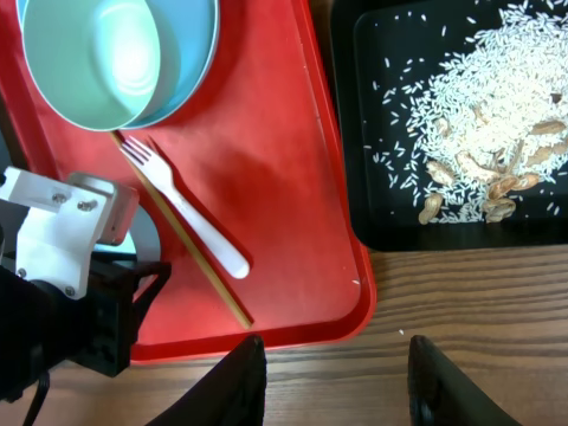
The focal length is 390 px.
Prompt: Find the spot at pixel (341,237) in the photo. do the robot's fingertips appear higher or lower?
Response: lower

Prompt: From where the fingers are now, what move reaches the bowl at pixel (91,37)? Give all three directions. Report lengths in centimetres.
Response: 21.4 centimeters to the left, then 7.2 centimeters up, then 28.9 centimeters forward

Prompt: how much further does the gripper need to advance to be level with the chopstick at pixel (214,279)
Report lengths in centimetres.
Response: 22.5 centimeters

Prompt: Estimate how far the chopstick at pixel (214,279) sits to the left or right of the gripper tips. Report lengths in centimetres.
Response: 11.4 centimeters to the left

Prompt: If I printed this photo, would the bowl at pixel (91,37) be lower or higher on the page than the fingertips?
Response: higher

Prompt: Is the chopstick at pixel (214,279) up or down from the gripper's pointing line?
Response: down

